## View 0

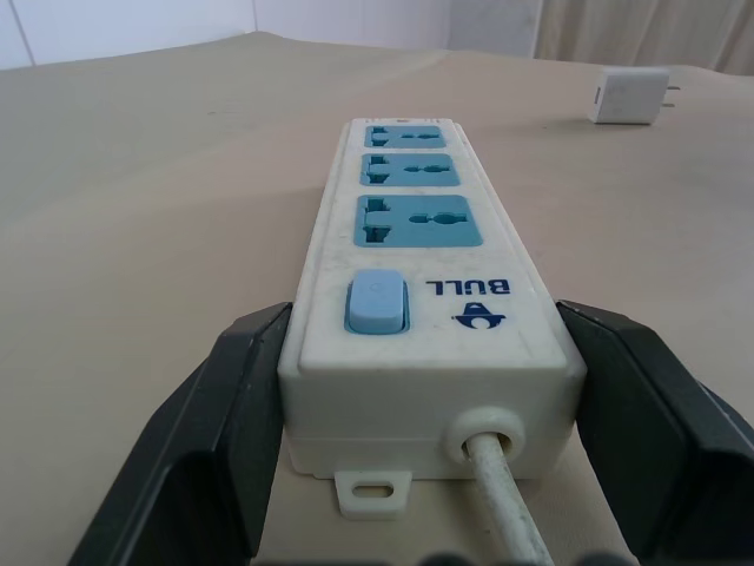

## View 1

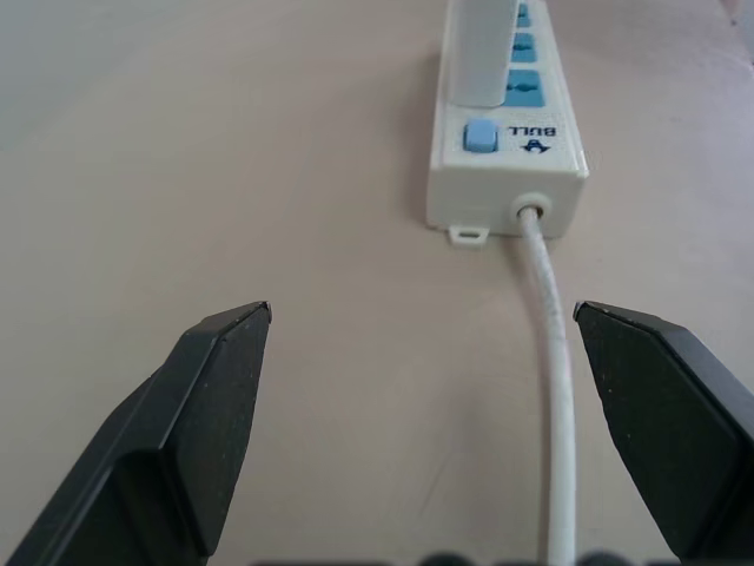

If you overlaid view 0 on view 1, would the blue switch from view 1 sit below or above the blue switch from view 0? Above
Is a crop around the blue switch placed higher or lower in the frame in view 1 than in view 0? Higher
